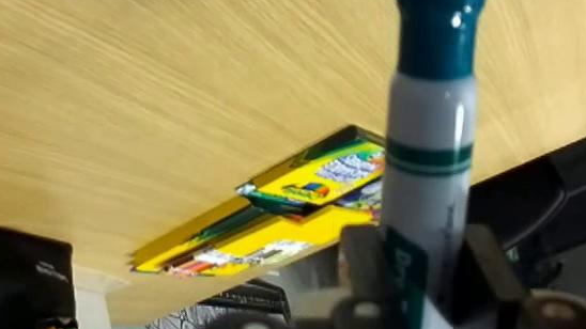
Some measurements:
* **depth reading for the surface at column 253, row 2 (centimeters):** 59.0
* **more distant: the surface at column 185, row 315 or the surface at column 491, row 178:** surface at column 185, row 315
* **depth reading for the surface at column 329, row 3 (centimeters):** 62.9
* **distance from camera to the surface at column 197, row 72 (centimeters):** 66.0
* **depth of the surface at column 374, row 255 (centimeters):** 15.1
